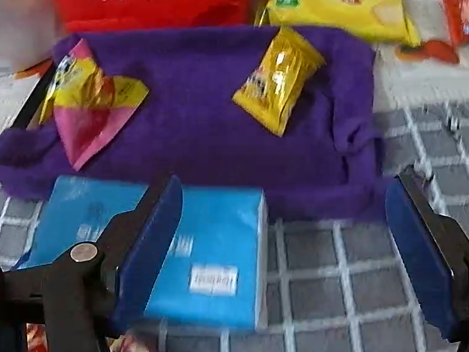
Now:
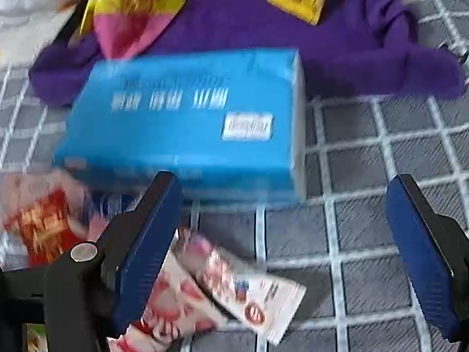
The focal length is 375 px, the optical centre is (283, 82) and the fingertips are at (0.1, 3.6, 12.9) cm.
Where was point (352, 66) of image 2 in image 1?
[317, 202]
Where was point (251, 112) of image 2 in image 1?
[217, 265]
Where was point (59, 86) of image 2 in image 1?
[21, 181]
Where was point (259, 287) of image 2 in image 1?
out of view
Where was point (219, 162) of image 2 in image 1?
[187, 310]
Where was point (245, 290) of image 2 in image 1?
out of view
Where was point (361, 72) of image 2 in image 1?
[324, 206]
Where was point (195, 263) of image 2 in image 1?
out of view
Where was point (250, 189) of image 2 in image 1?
[216, 324]
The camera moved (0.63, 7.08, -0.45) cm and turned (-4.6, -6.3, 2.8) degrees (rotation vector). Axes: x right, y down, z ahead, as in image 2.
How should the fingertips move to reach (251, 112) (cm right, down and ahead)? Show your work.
Match in image 1: (217, 265)
Lens distortion: too large to triangulate
Depth by eye ~ 20.3 cm
Right of the camera = (x - centre x) * depth / focal length = (251 - 283) * 20.3 / 375 = -1.7 cm
Down from the camera = (y - centre y) * depth / focal length = (112 - 82) * 20.3 / 375 = 1.6 cm
From the fingertips = (right, down, depth) - fingertips = (-1.7, 1.6, 20.3) - (0.1, 3.6, 12.9) = (-1.8, -2.0, 7.4) cm
Between the fingers? no
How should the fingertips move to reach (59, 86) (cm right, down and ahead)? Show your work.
Match in image 1: (21, 181)
Lens distortion: too large to triangulate
Depth by eye ~ 28.6 cm
Right of the camera ~ -19.5 cm
Down from the camera ~ 0.3 cm
From the fingertips = (right, down, depth) - fingertips = (-19.5, 0.3, 28.6) - (0.1, 3.6, 12.9) = (-19.6, -3.3, 15.7) cm
Between the fingers? no
